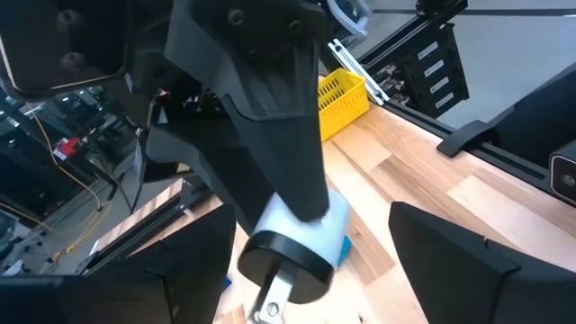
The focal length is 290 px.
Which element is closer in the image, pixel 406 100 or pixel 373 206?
pixel 373 206

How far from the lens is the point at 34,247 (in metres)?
3.921

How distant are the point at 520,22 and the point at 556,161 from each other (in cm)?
238.1

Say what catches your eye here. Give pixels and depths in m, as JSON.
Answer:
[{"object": "metal prong", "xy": [269, 301], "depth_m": 0.083}]

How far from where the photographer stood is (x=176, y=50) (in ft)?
0.322

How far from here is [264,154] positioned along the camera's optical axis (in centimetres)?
9.6

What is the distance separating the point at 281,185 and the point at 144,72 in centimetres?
8.4

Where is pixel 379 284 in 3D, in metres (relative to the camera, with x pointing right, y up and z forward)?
(0.086, -0.115, 0.279)

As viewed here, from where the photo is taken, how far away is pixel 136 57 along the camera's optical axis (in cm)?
12.3

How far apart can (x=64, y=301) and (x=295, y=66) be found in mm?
97

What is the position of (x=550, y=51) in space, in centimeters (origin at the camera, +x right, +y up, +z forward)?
(143.4, 62.4, 158.9)

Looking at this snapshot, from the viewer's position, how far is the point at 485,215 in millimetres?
269

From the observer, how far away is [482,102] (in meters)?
1.603

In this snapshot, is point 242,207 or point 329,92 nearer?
point 242,207

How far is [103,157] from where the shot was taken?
428.5 cm

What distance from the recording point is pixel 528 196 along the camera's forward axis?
26.0cm

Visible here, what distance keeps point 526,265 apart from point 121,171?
5.219 meters

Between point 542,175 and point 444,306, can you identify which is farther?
point 542,175
